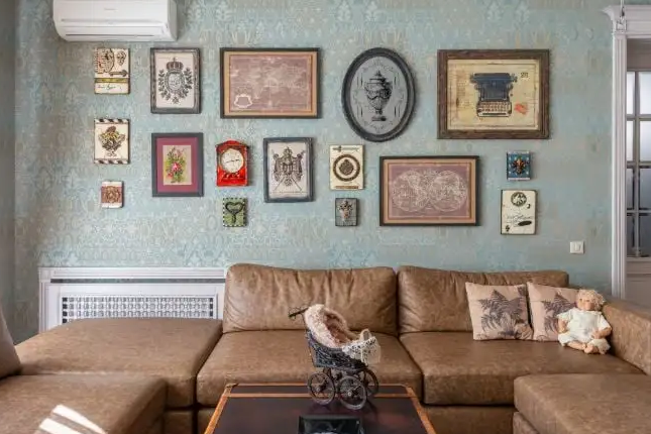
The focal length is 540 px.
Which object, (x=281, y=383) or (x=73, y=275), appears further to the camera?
(x=73, y=275)

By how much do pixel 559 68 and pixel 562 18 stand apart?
1.11 ft

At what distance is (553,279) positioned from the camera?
11.1 feet

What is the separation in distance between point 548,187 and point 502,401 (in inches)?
65.7

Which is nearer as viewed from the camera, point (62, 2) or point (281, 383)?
point (281, 383)

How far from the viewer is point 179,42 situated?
12.0 feet

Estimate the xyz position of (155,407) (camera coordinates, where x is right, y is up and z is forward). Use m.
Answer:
(-0.76, -0.85, 2.45)

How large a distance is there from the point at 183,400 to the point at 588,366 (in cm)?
198

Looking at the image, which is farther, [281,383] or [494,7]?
[494,7]

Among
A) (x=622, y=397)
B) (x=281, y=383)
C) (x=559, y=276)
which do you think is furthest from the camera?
(x=559, y=276)

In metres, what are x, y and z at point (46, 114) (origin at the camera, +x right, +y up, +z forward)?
(-1.90, 0.70, 3.70)

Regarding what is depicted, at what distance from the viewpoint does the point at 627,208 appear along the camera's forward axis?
164 inches

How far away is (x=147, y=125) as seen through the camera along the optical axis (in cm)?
370

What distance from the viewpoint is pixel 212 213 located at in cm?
373

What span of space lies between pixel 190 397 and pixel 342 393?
2.79 ft

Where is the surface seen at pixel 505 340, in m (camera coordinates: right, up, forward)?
(1.03, -0.71, 3.14)

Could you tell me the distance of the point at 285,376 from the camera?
8.64 feet

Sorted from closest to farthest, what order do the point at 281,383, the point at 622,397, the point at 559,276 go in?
1. the point at 622,397
2. the point at 281,383
3. the point at 559,276

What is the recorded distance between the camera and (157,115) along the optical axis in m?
3.70

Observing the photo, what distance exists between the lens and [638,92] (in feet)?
13.6

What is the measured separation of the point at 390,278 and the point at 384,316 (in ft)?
0.79

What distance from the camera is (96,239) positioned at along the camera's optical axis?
372cm

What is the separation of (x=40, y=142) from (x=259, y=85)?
1.55 m
